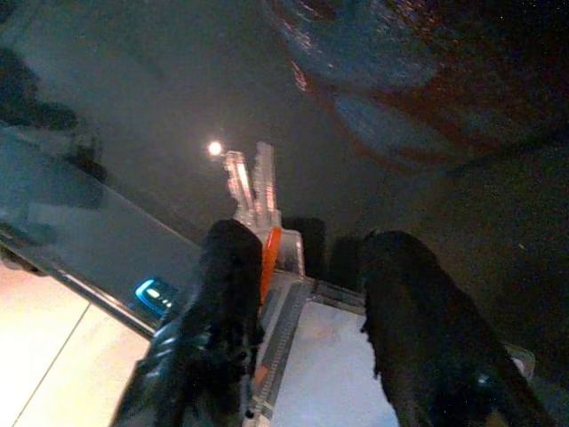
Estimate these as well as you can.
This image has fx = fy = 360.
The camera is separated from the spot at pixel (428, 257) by 3.1 inches.
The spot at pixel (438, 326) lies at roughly 2.5 inches from the camera.
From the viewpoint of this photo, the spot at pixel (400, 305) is 2.8 inches away.
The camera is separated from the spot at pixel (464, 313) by 2.6 inches.
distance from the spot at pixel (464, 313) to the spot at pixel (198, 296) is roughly 1.9 inches
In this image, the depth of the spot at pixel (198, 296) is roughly 2.7 inches.
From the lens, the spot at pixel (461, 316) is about 2.6 inches away.
